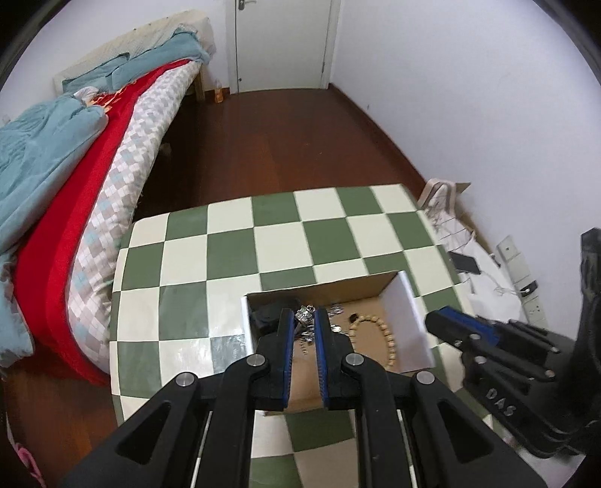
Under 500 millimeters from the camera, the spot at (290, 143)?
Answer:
Nope
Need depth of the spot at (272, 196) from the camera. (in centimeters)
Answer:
~38.0 centimeters
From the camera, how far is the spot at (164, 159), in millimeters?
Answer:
~1091 millimeters
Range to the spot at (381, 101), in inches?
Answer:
~45.9 inches
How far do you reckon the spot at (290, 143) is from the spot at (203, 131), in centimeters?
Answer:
~60.5 centimeters
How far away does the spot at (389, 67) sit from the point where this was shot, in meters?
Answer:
~0.951 meters
